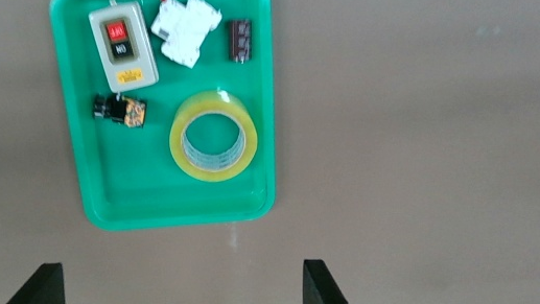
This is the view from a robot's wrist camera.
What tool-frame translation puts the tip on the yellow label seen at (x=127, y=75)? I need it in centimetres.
9.1 centimetres left, 8.2 centimetres up, 33.5 centimetres forward
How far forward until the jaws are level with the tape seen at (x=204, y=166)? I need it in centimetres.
37.2 centimetres
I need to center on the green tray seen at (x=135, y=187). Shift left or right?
left
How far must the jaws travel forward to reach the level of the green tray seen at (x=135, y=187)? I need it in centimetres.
41.6 centimetres
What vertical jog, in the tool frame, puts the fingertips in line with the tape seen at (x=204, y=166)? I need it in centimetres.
3.7 centimetres down
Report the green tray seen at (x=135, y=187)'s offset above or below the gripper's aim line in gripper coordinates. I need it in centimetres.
7.7 centimetres down
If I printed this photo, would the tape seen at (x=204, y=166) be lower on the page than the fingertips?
no
